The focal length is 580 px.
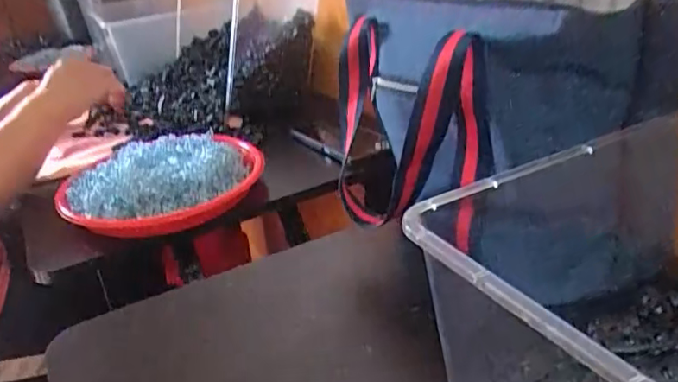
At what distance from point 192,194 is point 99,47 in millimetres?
1154

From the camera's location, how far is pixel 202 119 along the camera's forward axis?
0.92 meters

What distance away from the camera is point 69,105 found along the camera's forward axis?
2.986 feet

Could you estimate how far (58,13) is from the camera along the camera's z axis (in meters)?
1.75

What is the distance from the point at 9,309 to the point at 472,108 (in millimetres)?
743

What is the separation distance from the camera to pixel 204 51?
113.8 centimetres

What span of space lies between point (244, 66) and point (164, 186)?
34.7 cm

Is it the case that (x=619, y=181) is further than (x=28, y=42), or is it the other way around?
(x=28, y=42)

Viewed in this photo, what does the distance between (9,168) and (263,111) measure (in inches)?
14.59

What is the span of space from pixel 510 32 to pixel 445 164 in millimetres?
114

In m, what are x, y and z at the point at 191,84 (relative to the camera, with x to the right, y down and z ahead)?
(-0.261, -0.189, 1.020)

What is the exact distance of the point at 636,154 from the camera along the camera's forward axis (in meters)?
0.43

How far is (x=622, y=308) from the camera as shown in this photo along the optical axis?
429 mm

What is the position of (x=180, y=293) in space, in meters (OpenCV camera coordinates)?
(-0.145, 0.093, 0.528)

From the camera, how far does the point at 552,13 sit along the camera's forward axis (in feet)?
1.28

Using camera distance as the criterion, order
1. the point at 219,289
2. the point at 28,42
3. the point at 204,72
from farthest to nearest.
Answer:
the point at 28,42 → the point at 204,72 → the point at 219,289

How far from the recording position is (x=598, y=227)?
452mm

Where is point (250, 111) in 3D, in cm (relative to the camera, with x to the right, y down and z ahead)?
(-14.0, -12.5, 91.9)

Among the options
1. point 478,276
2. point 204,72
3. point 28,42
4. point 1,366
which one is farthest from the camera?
point 28,42

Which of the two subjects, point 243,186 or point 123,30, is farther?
point 123,30

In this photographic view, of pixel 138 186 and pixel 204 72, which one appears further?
pixel 204 72

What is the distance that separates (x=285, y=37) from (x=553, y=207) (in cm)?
60.3

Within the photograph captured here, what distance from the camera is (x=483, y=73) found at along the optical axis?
1.432ft
